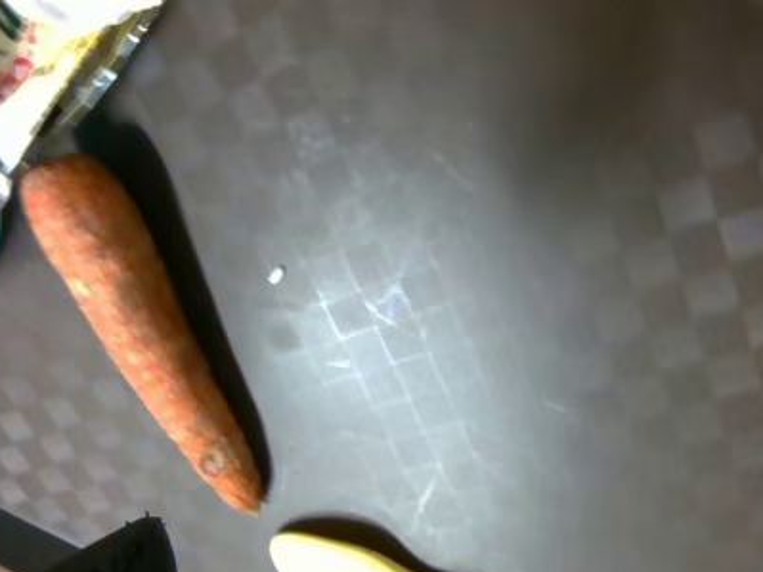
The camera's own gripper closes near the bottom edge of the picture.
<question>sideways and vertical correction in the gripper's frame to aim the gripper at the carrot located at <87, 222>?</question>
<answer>You'd move 0.102 m left and 0.032 m up.</answer>
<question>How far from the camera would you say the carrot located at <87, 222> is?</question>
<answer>I'd say 0.165 m.</answer>
